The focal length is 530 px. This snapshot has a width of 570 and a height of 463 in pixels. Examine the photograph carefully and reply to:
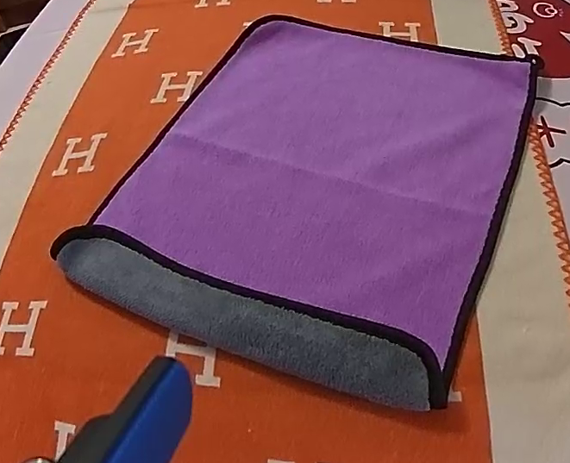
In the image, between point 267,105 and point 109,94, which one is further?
point 109,94

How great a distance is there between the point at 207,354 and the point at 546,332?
22.1 cm

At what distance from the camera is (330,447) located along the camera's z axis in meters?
0.29

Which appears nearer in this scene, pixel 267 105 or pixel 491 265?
pixel 491 265

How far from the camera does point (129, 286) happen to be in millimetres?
356

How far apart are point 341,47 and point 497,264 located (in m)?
0.27

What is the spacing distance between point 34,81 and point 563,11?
2.070 feet

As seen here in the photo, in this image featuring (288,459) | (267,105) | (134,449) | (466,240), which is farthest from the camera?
(267,105)

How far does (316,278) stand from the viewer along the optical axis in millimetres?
352

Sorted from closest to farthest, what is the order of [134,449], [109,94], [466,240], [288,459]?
[134,449]
[288,459]
[466,240]
[109,94]

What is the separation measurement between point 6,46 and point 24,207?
86.31 inches

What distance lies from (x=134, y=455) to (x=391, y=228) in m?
0.30

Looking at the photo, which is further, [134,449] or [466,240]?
[466,240]

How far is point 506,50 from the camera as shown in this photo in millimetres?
478

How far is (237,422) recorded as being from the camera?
0.31 metres

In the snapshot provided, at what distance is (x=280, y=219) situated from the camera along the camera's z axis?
386mm

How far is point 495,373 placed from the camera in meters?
0.30

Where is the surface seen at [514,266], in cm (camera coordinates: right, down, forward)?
(15.7, 2.5, 33.8)

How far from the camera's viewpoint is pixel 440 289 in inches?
13.11

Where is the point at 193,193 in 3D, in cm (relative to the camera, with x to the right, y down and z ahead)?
(-7.3, -2.9, 41.3)

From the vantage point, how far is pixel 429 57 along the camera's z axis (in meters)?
0.47

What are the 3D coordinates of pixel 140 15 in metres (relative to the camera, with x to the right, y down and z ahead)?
(-0.191, -0.265, 0.609)

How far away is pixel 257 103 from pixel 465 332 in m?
0.27
